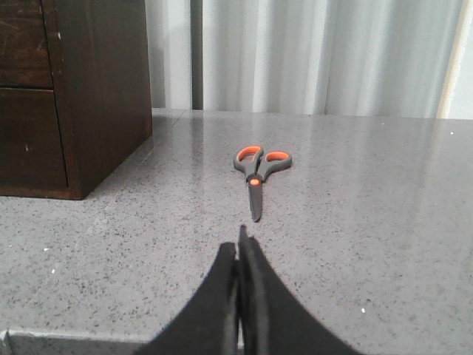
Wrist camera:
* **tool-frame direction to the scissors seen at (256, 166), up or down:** down
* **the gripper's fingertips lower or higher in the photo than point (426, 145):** lower
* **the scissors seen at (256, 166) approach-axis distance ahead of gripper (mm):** 350
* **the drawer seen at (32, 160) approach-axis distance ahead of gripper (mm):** 246
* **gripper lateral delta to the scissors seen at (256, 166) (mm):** 24 to the right
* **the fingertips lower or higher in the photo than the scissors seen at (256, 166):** lower
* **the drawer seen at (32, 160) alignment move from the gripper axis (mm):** 206 to the left; 50 down
